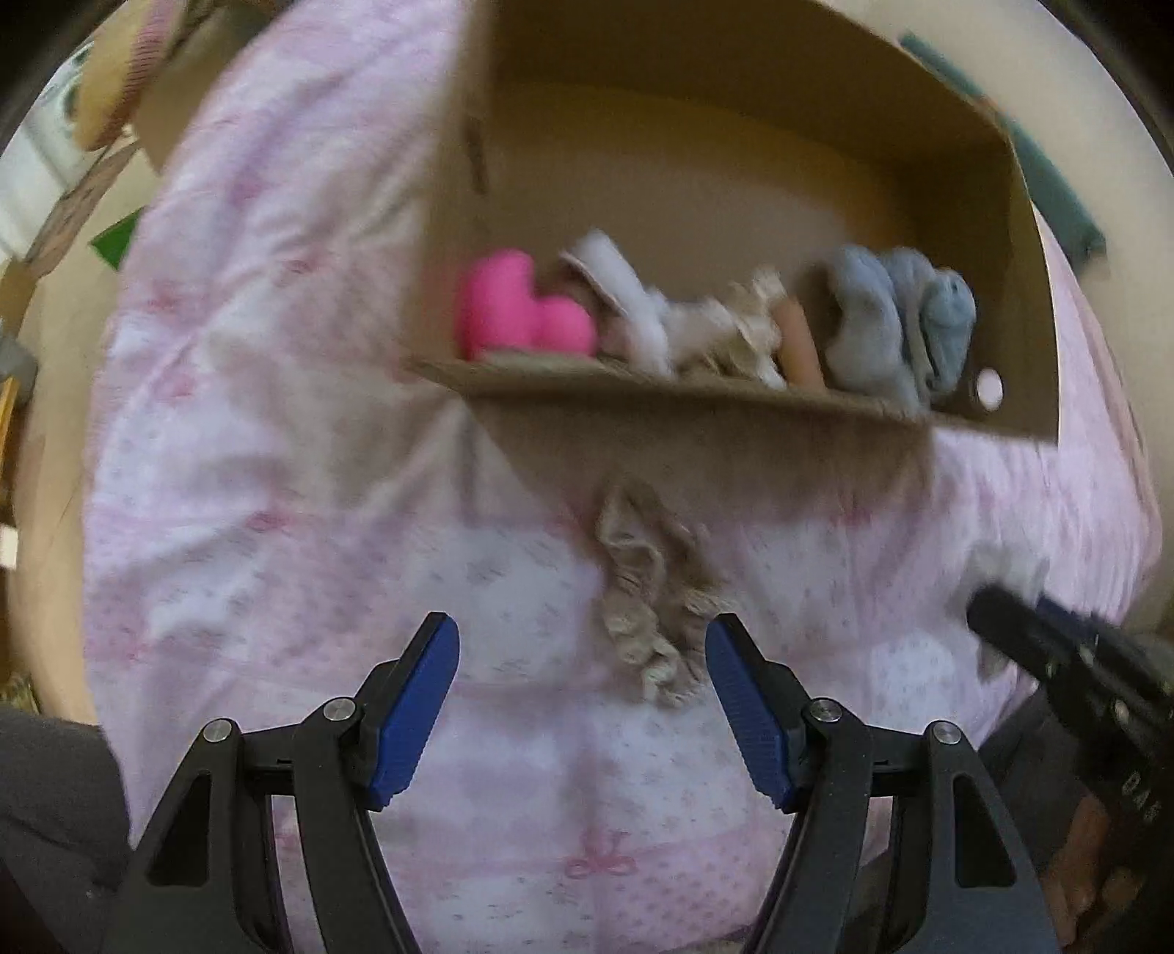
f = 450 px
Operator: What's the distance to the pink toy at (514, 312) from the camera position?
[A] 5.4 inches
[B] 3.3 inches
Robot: A
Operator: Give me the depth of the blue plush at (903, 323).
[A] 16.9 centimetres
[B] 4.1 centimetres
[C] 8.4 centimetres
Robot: A
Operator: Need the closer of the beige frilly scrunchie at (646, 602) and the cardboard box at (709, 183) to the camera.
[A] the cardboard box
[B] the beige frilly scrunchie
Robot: B
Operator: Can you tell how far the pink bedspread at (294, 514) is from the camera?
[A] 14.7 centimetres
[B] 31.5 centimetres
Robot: A
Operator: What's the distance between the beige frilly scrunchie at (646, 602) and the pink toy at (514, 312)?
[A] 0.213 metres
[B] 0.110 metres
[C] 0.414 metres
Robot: B
